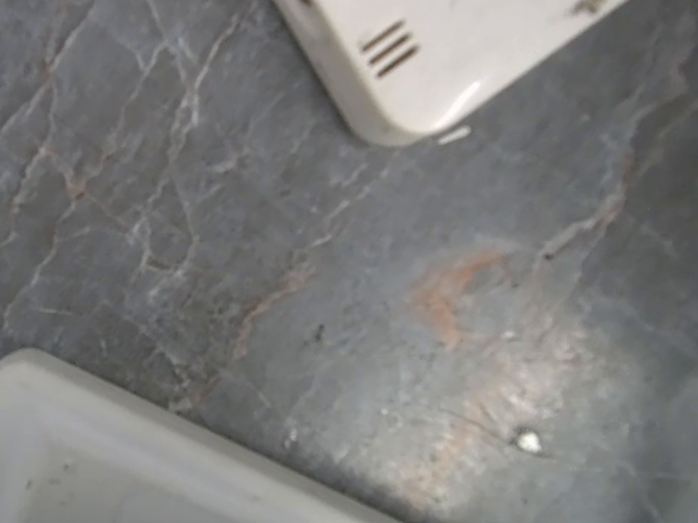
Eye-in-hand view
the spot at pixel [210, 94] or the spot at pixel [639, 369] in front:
spot at pixel [210, 94]
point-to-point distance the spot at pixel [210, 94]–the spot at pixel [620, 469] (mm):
97
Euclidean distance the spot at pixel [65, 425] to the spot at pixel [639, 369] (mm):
102
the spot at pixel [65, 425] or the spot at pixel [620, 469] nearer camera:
spot at pixel [65, 425]
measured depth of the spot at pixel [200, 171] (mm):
104
